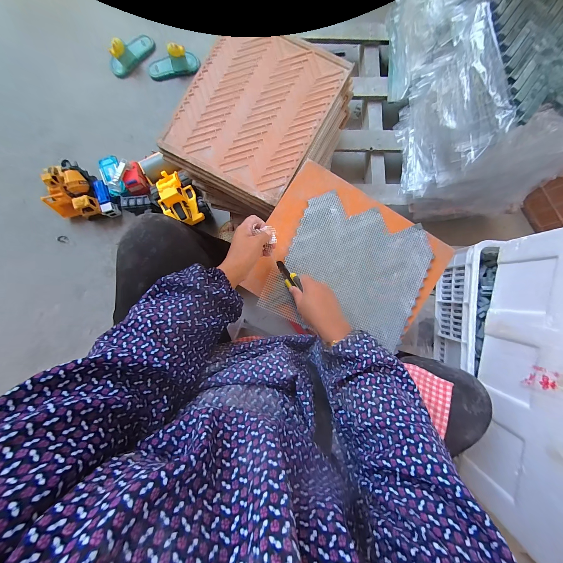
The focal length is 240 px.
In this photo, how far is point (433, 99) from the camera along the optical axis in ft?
1.719

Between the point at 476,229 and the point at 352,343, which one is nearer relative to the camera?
the point at 352,343

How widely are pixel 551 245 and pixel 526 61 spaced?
0.997ft

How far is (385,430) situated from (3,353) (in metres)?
0.931

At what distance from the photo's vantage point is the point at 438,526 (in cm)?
19.7

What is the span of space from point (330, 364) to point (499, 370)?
0.376 metres

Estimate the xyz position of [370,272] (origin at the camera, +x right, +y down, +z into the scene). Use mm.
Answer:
(179, -19, 474)

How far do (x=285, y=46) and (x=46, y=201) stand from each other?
711 millimetres

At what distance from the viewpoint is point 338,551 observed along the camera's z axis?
16.6 centimetres

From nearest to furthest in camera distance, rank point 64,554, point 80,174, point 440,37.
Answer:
point 64,554 → point 440,37 → point 80,174

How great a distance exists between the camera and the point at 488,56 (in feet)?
1.327

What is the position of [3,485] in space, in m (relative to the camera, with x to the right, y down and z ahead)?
(-0.166, 0.122, 0.141)

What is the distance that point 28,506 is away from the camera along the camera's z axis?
137 mm

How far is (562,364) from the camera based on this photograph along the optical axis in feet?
1.182

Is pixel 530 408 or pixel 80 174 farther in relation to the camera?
pixel 80 174

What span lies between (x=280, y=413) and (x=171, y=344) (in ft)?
0.544

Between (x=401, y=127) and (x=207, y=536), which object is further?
(x=401, y=127)

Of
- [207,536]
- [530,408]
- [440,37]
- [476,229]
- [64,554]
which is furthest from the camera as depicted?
[476,229]

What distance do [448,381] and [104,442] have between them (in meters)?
0.430

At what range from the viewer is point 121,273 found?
342 mm

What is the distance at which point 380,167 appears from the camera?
698 mm

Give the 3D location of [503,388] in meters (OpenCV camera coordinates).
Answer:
(0.419, 0.202, 0.448)

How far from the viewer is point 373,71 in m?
0.692
